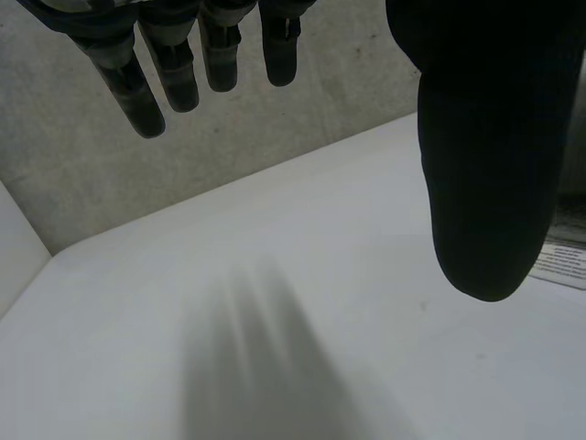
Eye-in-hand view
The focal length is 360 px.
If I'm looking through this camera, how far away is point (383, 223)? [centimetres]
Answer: 35.4cm, roughly.
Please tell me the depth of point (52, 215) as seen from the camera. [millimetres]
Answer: Approximately 629mm.
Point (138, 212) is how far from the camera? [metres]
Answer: Maybe 0.666m.
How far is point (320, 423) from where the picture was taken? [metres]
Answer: Looks like 0.180m.
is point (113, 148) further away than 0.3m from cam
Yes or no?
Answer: Yes.
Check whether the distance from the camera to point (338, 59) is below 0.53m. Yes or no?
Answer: No.
